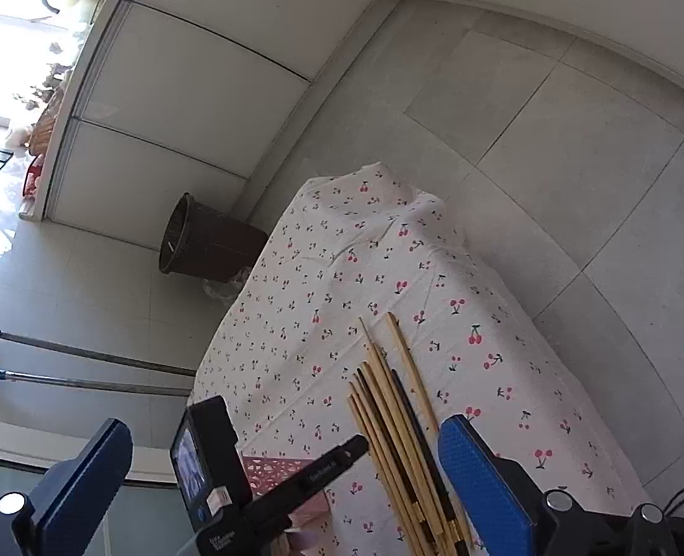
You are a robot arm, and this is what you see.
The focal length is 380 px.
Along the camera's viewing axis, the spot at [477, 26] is 752 mm out.
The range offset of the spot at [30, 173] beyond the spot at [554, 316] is 491 mm.
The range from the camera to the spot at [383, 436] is 349 mm.
